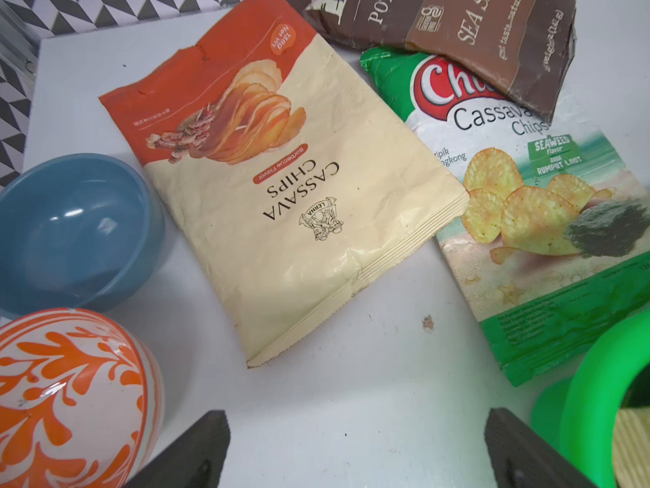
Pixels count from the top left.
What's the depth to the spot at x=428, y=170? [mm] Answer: 195 millimeters.
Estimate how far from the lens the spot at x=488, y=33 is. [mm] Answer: 244 millimeters.
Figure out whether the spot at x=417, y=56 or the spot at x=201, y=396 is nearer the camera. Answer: The spot at x=201, y=396.
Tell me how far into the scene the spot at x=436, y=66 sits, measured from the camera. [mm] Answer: 240 millimeters.
